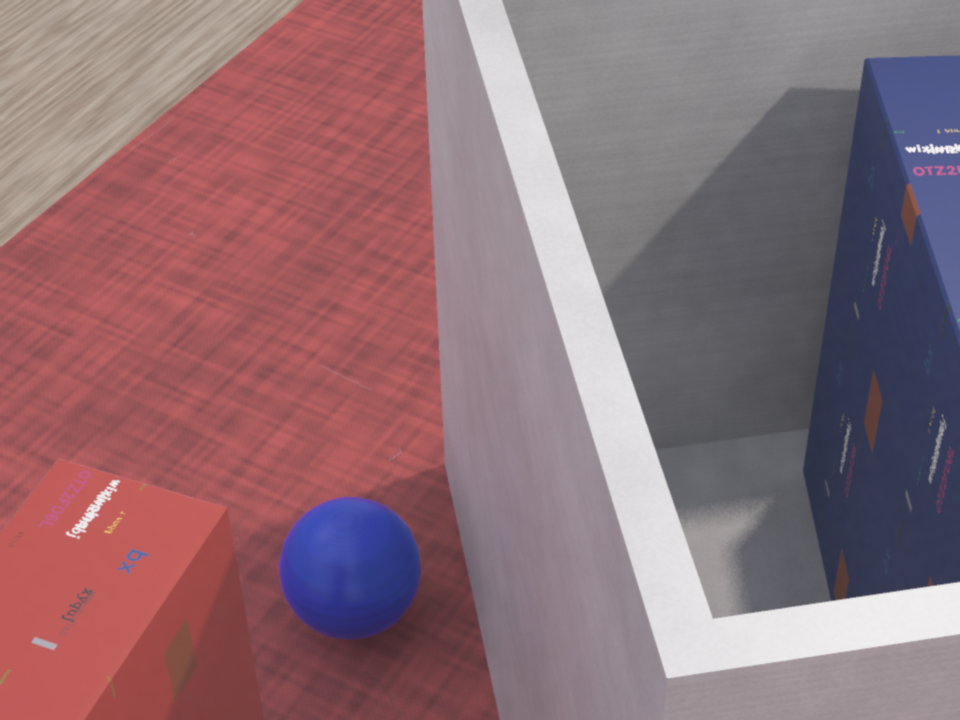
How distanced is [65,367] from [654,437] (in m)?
0.21

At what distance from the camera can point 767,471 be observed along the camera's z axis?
58.5 cm

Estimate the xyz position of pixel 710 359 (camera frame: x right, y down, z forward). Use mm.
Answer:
(74, 0, 569)

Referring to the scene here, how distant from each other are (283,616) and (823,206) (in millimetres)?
208

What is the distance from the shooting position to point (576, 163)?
50.7 cm

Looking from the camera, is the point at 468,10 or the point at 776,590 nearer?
the point at 468,10

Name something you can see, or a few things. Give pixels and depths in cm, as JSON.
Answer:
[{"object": "ball", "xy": [350, 568], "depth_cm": 51.2}]

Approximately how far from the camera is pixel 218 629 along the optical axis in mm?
356

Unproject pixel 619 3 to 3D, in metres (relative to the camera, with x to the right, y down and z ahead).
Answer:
(0.037, -0.096, 0.473)

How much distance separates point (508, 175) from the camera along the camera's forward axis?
1.157 ft

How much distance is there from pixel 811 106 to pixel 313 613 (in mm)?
207

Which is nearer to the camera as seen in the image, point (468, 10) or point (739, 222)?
point (468, 10)

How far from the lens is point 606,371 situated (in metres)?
0.30

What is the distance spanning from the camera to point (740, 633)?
262 mm

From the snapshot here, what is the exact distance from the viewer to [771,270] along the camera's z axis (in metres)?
0.55

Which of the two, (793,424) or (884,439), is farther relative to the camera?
(793,424)

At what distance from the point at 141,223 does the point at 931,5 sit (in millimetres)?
333

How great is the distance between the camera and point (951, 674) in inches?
10.55
